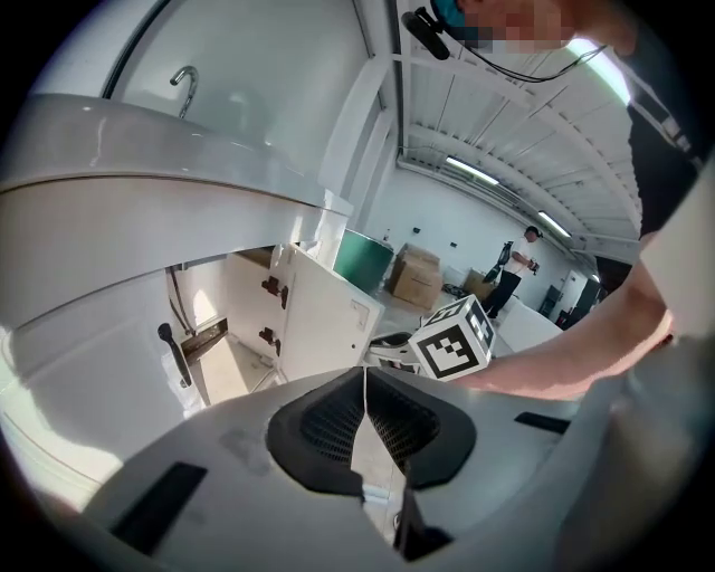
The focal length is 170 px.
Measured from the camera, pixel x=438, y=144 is 255.9cm away.
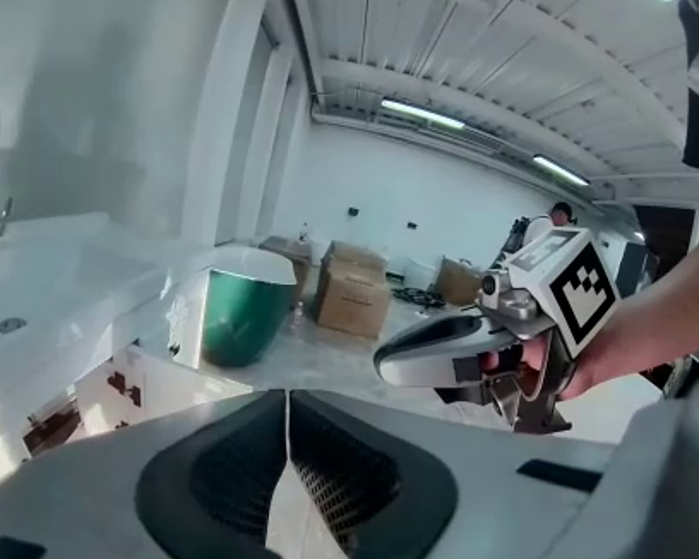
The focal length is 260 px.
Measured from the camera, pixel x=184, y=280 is 56.2cm away.
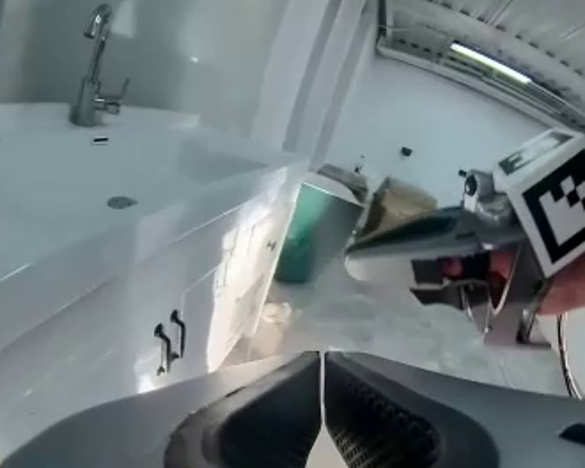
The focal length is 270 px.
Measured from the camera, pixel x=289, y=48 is 149.5cm away.
